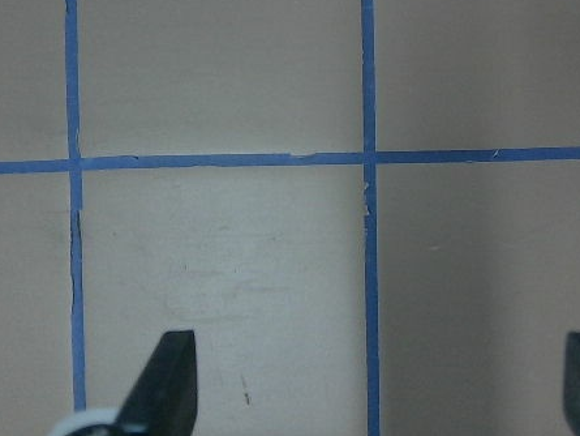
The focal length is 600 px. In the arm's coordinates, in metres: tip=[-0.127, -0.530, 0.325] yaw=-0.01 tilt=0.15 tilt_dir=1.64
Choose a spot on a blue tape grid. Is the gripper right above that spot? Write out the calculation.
Blue tape grid: pixel (366, 155)
Spot straight below the gripper: (353, 215)
Gap right in the image ≈ 0.013 m
Gap up in the image ≈ 0.048 m
Image right, in the arm's axes = (cos(yaw), sin(yaw)) = (cos(-0.01), sin(-0.01)) = (1.000, -0.010)
Image up, in the arm's axes = (-sin(yaw), cos(yaw)) = (0.010, 1.000)
Move = gap right × image right + gap up × image up = 0.013 × (1.000, -0.010) + 0.048 × (0.010, 1.000) = (0.013, 0.048) m
New position = tip + move = (-0.127, -0.530) + (0.013, 0.048) = (-0.114, -0.482) m
Length of the move = √(0.013² + 0.048²) = 0.050 m
Lined up (within 0.02 m)? 0.050 ≥ 0.02, so no
